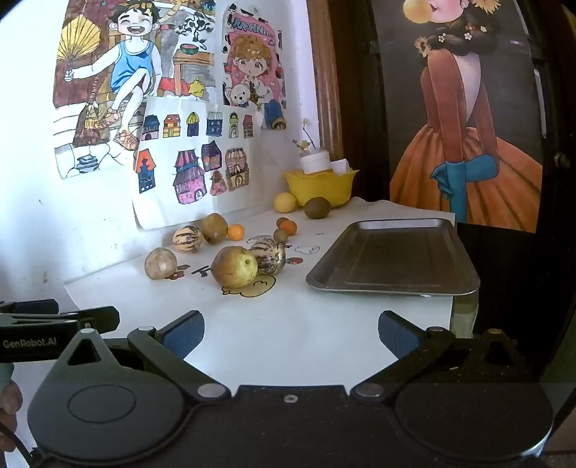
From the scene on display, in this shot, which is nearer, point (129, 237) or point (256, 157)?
point (129, 237)

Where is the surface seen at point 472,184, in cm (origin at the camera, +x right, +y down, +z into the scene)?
(62.8, -22.2, 75.8)

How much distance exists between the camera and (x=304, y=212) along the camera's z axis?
2.309 ft

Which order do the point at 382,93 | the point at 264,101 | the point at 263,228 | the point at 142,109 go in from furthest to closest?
the point at 382,93 > the point at 264,101 > the point at 263,228 > the point at 142,109

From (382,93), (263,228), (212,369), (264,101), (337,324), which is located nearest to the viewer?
(212,369)

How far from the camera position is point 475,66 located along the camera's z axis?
0.592 metres

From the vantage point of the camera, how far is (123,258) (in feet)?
1.393

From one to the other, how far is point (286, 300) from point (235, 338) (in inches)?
3.11

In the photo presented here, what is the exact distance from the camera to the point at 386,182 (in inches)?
37.42

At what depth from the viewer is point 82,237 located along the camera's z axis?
1.158 feet

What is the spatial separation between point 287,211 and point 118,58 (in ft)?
1.809

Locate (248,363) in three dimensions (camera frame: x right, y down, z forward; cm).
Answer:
(-3.5, 9.4, 20.4)

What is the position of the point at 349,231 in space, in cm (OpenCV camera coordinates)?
(10.8, -3.1, 49.3)

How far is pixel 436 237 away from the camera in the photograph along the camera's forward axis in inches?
16.68

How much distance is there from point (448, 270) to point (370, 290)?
12.4cm

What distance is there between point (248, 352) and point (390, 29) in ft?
3.623

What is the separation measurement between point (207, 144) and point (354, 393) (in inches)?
22.76

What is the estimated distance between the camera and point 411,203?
0.921 meters

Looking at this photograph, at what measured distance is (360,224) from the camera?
20.97 inches

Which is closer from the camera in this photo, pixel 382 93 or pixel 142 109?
pixel 142 109

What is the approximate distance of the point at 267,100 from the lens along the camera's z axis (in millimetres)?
678

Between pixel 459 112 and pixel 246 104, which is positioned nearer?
pixel 246 104

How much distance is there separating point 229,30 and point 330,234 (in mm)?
576
